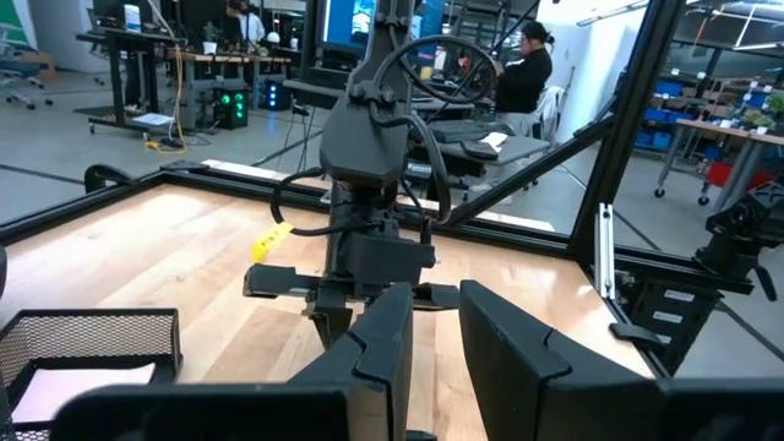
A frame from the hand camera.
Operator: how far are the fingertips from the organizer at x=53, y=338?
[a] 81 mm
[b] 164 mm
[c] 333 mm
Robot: [c] 333 mm
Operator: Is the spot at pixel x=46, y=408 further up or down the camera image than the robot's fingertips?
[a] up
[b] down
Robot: [b] down
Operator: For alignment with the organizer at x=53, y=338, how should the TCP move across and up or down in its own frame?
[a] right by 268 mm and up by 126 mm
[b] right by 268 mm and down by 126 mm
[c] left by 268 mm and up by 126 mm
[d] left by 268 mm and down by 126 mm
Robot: [d] left by 268 mm and down by 126 mm
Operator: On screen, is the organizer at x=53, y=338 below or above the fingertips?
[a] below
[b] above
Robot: [a] below
